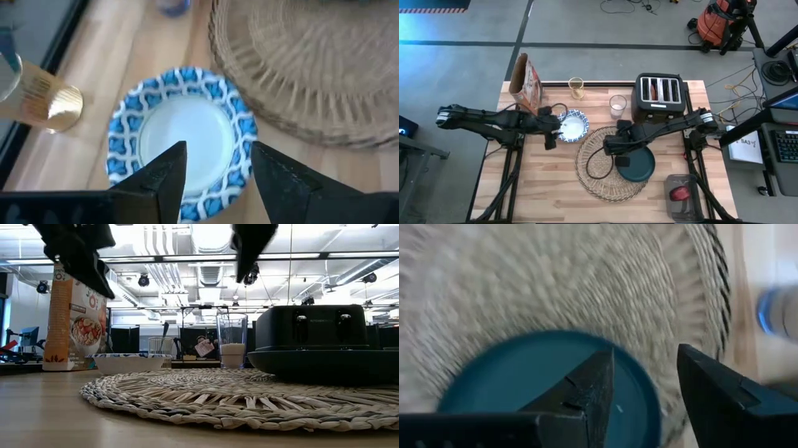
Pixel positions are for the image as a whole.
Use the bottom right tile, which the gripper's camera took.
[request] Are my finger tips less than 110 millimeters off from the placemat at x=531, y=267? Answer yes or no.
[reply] No
